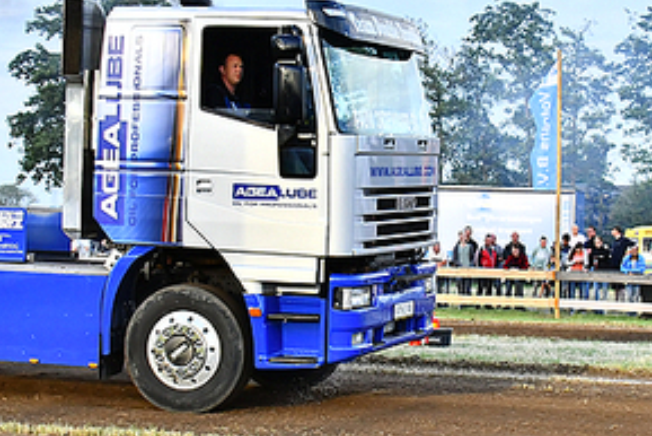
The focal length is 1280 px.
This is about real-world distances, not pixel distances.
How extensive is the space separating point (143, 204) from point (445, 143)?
45.4m

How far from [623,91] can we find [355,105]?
166ft

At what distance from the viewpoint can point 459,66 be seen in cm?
5711

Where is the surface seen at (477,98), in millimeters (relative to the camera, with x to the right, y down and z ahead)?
(6722, -5306, 56620)

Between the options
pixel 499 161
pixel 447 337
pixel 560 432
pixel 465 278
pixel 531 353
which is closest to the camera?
pixel 560 432

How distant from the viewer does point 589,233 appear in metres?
25.9

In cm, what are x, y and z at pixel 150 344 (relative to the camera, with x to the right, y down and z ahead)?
(-151, 109, 1103)

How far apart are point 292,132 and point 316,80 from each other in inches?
18.3

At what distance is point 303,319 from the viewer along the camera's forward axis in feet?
35.3

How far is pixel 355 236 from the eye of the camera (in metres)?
10.5

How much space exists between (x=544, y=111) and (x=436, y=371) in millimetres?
19264

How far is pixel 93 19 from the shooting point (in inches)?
435

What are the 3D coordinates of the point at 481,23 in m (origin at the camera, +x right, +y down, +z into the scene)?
(7.11, -8.84, 58.26)

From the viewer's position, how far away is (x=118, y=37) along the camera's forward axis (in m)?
10.8

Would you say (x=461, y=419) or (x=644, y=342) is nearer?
(x=461, y=419)

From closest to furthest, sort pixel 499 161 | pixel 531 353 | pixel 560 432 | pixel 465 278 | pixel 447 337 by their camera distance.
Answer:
pixel 560 432 → pixel 447 337 → pixel 531 353 → pixel 465 278 → pixel 499 161

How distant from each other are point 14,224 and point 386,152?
3.41 meters

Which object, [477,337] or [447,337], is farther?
[477,337]

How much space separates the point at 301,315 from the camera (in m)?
10.7

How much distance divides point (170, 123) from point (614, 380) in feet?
19.3

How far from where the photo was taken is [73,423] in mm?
10573

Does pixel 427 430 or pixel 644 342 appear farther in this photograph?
pixel 644 342

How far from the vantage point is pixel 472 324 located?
20955 mm
